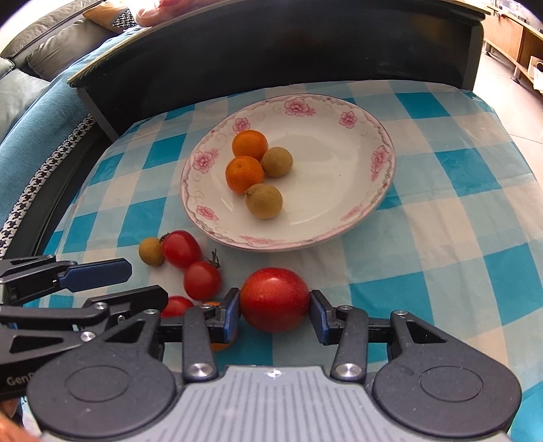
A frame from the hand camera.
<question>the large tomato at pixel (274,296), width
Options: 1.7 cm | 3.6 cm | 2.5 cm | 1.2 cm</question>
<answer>3.6 cm</answer>
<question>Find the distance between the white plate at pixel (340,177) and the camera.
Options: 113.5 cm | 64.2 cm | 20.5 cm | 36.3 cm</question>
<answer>20.5 cm</answer>
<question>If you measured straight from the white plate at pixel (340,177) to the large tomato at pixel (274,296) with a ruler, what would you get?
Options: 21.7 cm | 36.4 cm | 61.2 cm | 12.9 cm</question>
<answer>12.9 cm</answer>
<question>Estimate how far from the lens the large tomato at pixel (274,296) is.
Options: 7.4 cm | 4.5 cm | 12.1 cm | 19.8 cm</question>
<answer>12.1 cm</answer>
